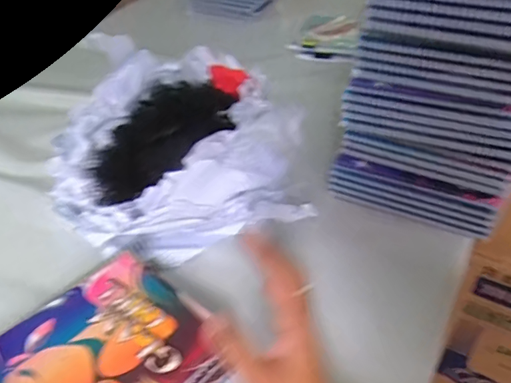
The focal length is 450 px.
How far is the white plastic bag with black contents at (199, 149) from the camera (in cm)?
59.2
